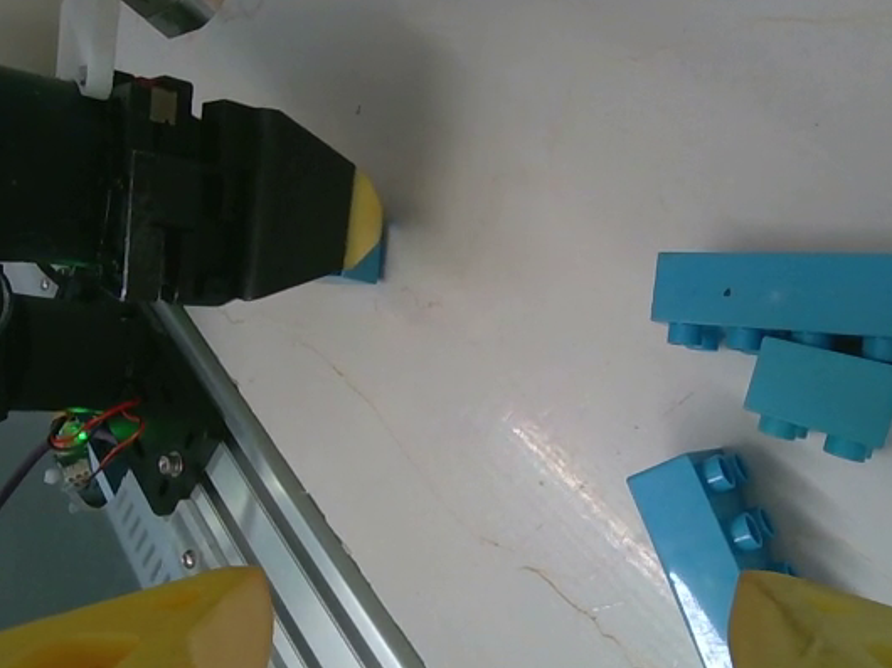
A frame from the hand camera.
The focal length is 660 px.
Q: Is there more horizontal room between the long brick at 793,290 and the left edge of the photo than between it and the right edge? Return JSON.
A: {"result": "yes"}
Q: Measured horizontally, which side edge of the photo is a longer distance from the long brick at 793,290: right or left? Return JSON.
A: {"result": "left"}
